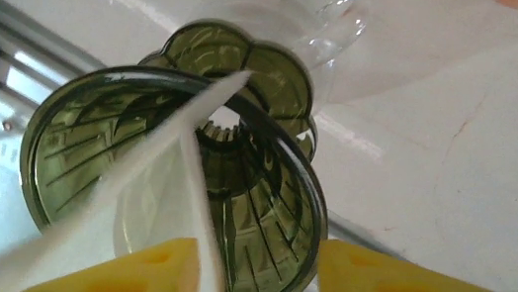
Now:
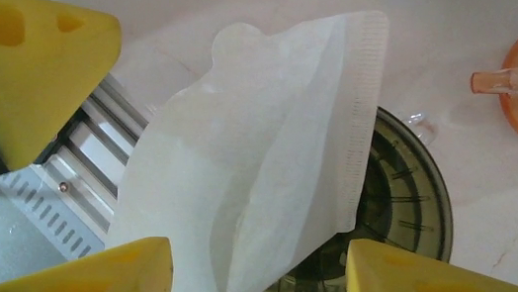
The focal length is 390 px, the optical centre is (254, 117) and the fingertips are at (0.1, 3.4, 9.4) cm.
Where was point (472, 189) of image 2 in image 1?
[428, 61]
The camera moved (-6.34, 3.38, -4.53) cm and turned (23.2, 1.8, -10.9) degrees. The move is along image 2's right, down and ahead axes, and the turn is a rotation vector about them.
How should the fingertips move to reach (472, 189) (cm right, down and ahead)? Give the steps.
Match in image 1: (428, 61)
Lens distortion: small
Without the rotation = (428, 61) rotated by (-23.2, -1.8, 10.9) degrees = (413, 255)
Disparity in y = 255 - 189 = 66 px
Pixels from centre = 255 - 117 = 138 px
Depth = (focal length * move down - pixels from centre * move ahead) / disparity = (390 * 3.38 - 138 * (-4.53)) / 66 = (1318.2 - (-625.14)) / 66 = 1943.34 / 66 = 29.4 cm
Right of the camera ≈ 16.6 cm
Down from the camera ≈ 5.5 cm
From the fingertips = (right, down, depth) - fingertips = (16.6, 5.5, 29.4) - (0.1, 3.4, 9.4) = (16.5, 2.1, 20.0) cm
Would closing now pinch that exact spot? no
